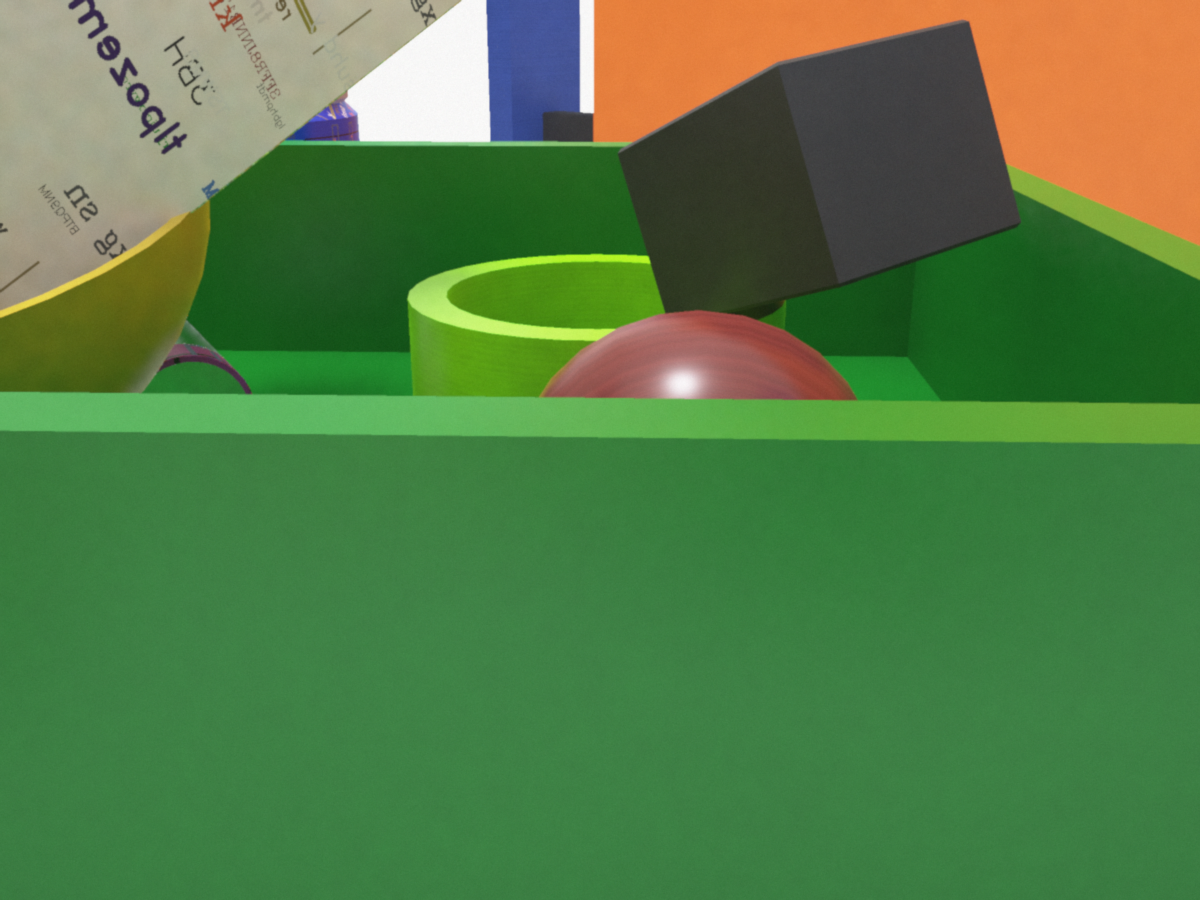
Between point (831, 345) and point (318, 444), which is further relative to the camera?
point (831, 345)

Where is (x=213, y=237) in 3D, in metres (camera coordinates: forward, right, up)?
(0.411, -0.134, 0.074)

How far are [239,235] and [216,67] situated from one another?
169 millimetres

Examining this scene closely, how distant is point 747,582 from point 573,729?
2.8 cm

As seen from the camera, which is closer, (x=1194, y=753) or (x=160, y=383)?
(x=1194, y=753)

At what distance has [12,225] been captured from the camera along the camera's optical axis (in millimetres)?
229

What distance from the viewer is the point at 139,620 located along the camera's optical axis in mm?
137

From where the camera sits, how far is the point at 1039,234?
0.282 meters

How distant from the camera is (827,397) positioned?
0.191 m

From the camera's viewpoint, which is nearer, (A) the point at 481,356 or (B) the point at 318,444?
(B) the point at 318,444

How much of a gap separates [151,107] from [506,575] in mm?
158

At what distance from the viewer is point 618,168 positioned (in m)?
0.398

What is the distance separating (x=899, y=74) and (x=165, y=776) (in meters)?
0.179

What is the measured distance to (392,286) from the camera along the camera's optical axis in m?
0.415

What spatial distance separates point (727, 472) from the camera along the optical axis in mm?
129

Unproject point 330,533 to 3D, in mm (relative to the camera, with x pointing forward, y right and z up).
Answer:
(133, -30, -9)

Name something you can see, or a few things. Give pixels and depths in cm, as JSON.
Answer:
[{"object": "box", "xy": [822, 173], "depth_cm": 22.1}]

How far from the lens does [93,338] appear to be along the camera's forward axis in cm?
23.6
